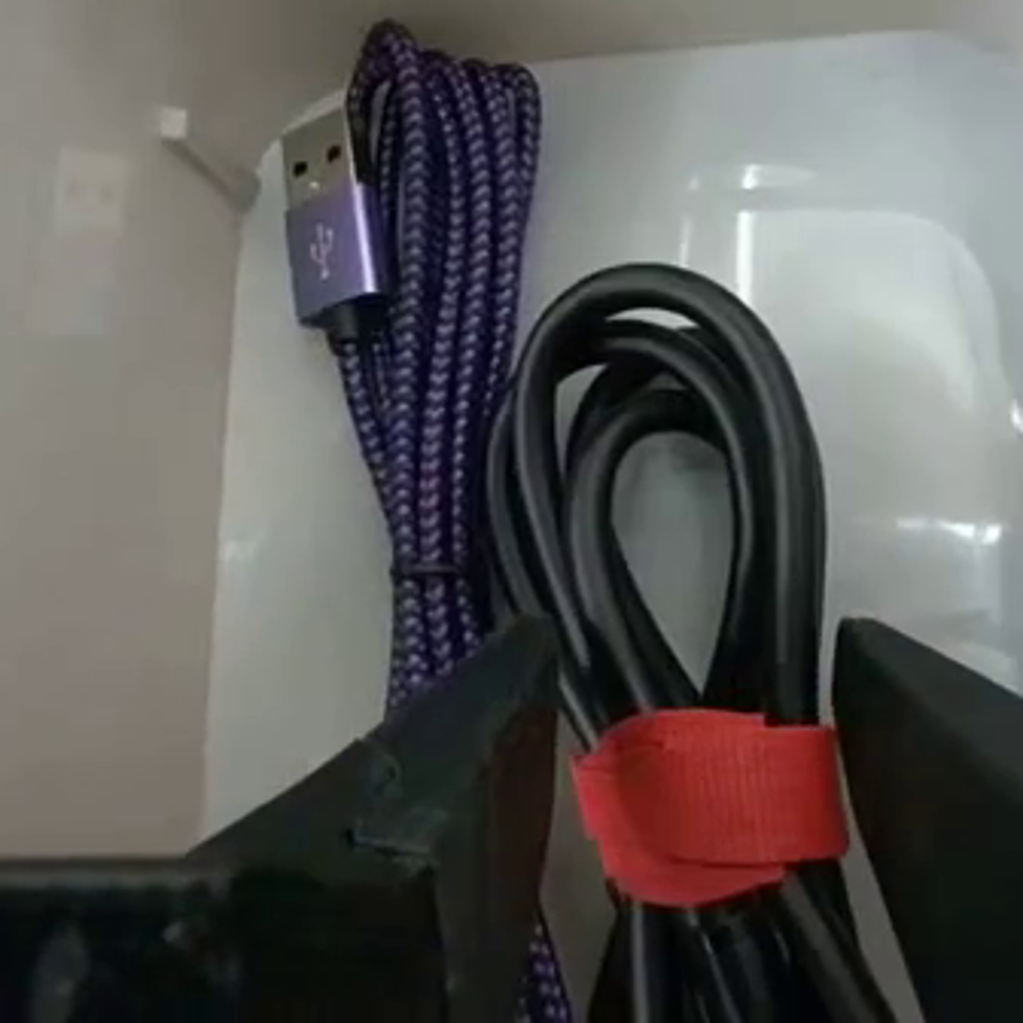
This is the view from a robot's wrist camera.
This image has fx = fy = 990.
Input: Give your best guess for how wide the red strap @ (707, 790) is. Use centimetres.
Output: 1.8cm
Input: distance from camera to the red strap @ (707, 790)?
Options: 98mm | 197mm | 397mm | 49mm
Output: 98mm
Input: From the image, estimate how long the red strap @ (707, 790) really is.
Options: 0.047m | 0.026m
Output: 0.026m
